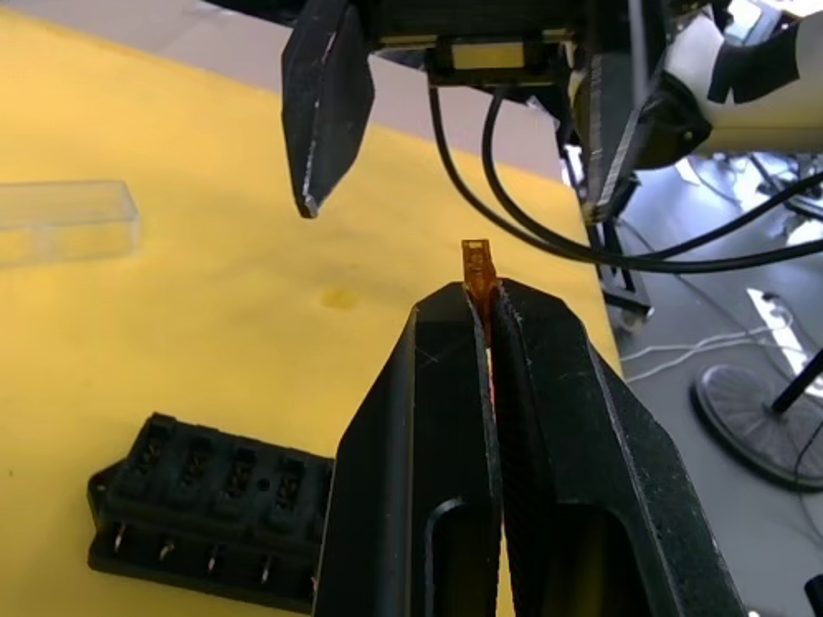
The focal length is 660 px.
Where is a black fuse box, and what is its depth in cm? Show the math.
Location: (209, 510)
Opposite edges: (190, 587), (223, 434)
Span in the image = √((223 − 190)² + (587 − 434)²) = 157 px
True span ≈ 4.8 cm
Depth = focal length × true span ÷ span in the image = 660 × 4.8 ÷ 157 = 20.2 cm
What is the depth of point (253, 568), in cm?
20.4
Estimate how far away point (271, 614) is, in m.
0.207
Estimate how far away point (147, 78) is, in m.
0.477
